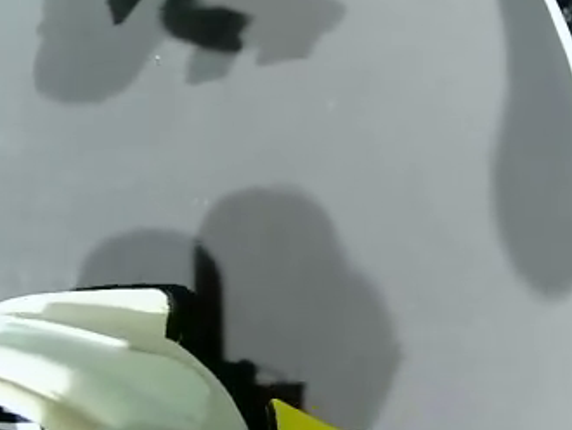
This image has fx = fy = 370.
Guess how far the spot at pixel x=97, y=217 is from the lens. [millimeters]
=> 165 mm
depth of the spot at pixel x=344, y=94
[millimeters]
=> 198 mm
In terms of distance to the camera, which is greater: the spot at pixel x=460, y=58 or the spot at pixel x=323, y=342?
=> the spot at pixel x=460, y=58
From where this photo was taken, how far away is the spot at pixel x=212, y=318? [millimeters]
=> 168 mm
Distance of the spot at pixel x=344, y=94 relative to the spot at pixel x=323, y=342? [millimeters]
=> 134 mm
What's the distance to the spot at pixel x=352, y=423 from the camera position? [millimeters]
=> 171 mm
